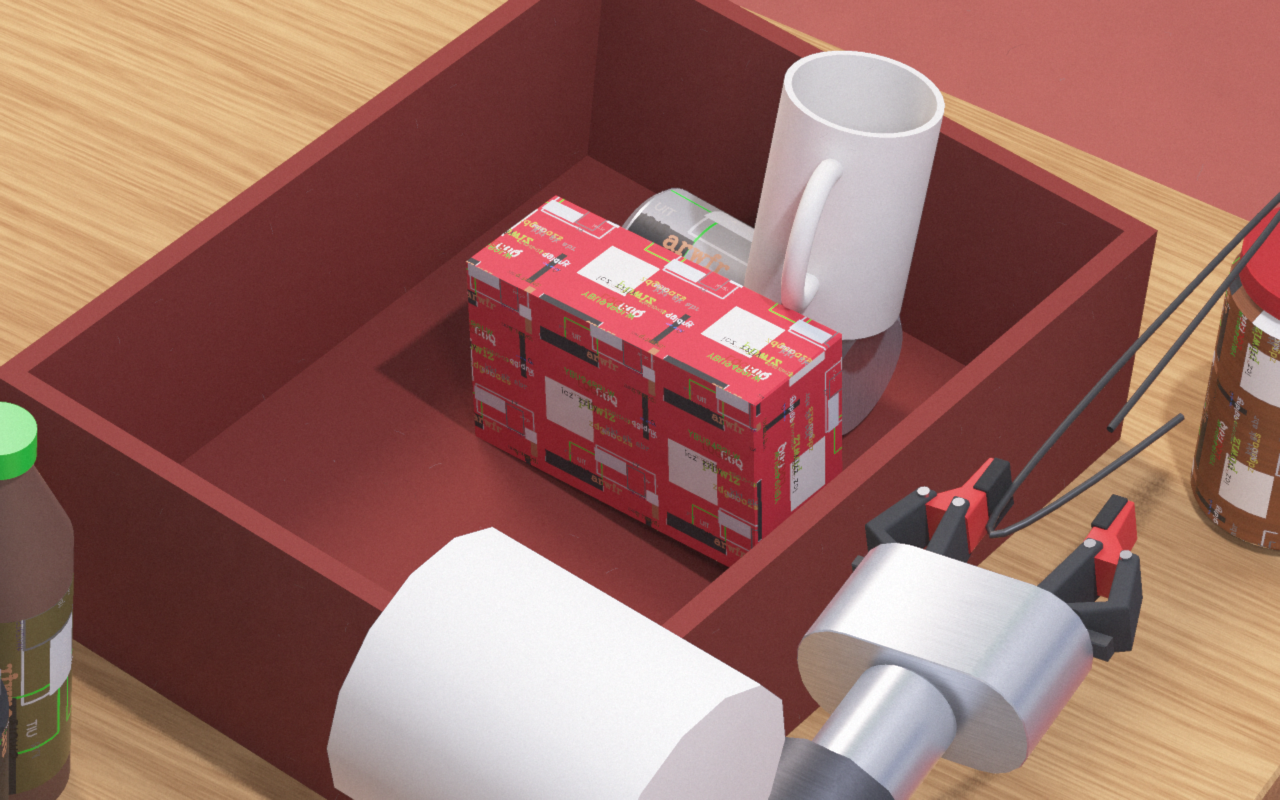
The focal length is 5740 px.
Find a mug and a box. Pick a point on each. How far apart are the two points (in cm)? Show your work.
Mug: pixel (845, 190), depth ≈ 238.4 cm
Box: pixel (651, 380), depth ≈ 237.5 cm
Difference in the image plane ≈ 11.3 cm
Depth difference = 238.4 − 237.5 = 0.9 cm
Total distance = √(difference in the image plane² + depth difference²) = √(11.3² + 0.9²) = 11.3 cm
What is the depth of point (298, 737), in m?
2.304
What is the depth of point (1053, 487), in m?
2.474
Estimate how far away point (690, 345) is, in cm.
237.0
